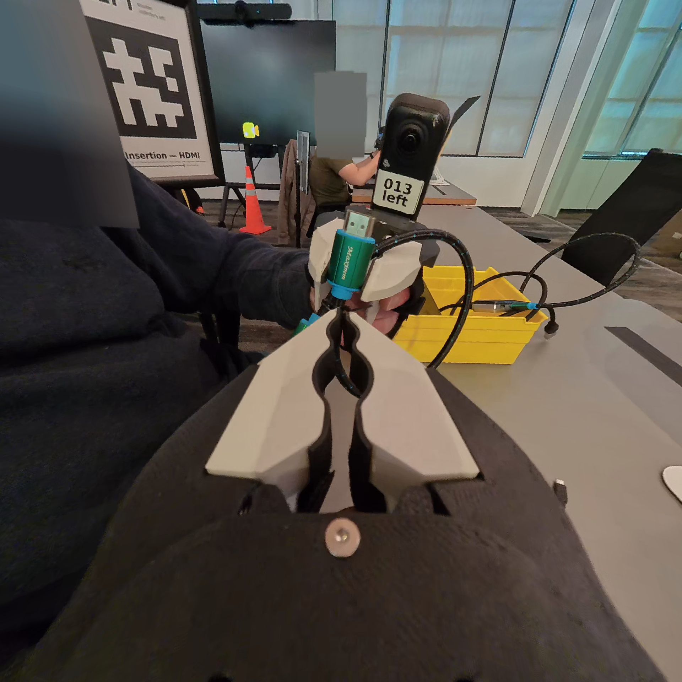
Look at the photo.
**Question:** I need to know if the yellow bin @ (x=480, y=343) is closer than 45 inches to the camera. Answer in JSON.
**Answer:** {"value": true}

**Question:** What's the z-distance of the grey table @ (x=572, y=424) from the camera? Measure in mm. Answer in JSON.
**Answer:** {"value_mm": 398}

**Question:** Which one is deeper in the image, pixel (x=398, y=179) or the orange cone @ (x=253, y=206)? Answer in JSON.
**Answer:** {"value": "orange cone @ (x=253, y=206)"}

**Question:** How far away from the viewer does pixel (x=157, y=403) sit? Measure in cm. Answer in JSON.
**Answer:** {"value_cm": 26.1}

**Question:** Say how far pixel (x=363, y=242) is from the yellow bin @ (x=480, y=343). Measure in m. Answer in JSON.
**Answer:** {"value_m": 0.397}

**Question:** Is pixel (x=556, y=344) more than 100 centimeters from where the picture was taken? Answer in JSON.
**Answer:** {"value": false}

